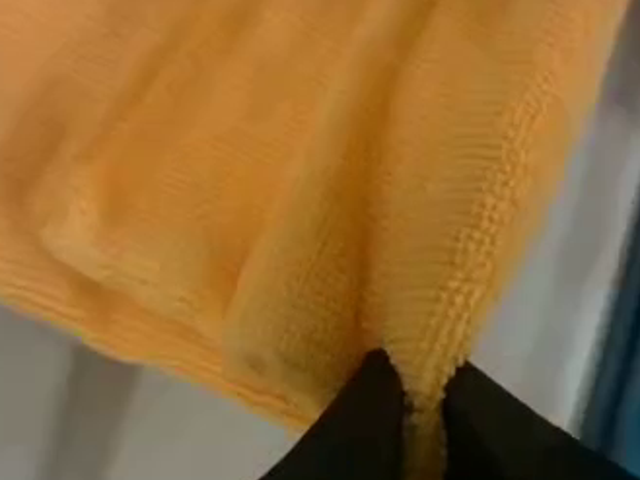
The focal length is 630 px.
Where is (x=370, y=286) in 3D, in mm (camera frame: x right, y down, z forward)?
(9, 8, 106)

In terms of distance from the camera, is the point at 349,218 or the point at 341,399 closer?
the point at 341,399

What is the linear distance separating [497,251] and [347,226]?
0.027 metres

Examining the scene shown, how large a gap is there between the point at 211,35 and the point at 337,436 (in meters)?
0.100

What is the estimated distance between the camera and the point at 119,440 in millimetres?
146

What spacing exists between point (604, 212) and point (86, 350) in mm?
142

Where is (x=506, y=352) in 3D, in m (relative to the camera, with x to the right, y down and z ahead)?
(0.052, 0.032, 0.172)

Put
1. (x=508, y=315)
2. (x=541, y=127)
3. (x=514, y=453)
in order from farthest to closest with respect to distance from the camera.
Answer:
(x=508, y=315) > (x=541, y=127) > (x=514, y=453)

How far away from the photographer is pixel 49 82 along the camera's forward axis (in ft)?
0.441

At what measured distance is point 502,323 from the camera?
0.171 meters

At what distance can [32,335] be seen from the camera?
14.1cm

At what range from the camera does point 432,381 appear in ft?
0.296

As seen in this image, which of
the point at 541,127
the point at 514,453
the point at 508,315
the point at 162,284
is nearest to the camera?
the point at 514,453

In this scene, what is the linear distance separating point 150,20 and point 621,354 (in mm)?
156

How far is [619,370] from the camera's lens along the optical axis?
182 millimetres

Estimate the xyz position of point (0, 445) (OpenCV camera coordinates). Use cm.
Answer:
(-7.1, 4.6, 14.0)

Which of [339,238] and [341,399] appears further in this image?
[339,238]

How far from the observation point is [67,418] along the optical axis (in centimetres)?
14.4

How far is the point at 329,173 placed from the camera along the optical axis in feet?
0.370

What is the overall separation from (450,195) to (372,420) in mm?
40

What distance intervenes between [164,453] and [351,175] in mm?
84

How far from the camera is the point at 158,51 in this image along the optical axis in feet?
0.460

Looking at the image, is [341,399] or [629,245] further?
[629,245]
